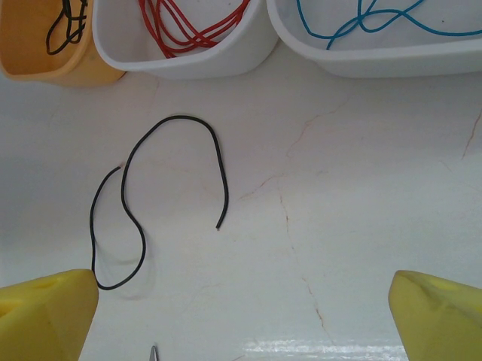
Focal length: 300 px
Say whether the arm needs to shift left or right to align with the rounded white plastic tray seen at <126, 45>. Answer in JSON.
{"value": "left"}
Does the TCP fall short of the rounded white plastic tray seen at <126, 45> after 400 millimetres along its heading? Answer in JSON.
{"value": false}
